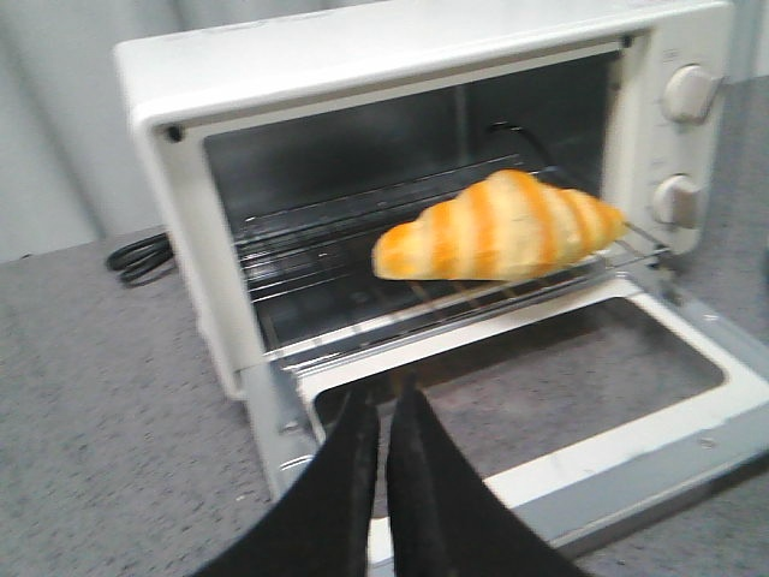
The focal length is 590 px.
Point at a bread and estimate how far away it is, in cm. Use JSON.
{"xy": [513, 227], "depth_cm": 32.9}
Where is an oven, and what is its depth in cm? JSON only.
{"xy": [594, 390], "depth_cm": 36.8}
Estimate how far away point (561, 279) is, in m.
0.401
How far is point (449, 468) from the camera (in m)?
0.083
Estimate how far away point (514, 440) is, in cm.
34.0
